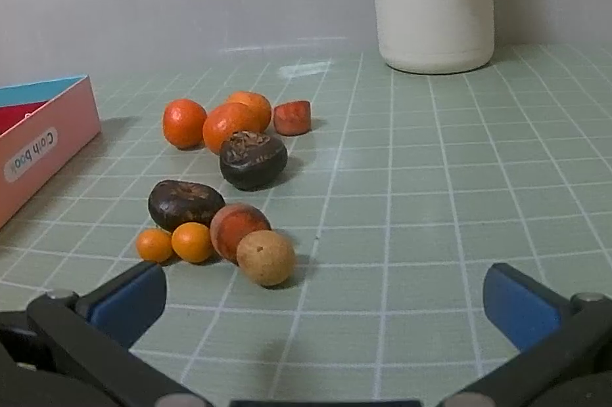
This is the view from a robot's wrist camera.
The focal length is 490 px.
Given a 10 mm finger opening, is the tan round fruit at <267, 258> narrow enough? No.
Please state how far the reddish fruit at <237, 229> has to travel left/right, up/down and forward/back, in directions relative to the camera, to get to the tan round fruit at <267, 258>. (Unit: mm) A rough figure will do. 16 to the right, 10 down, 17 back
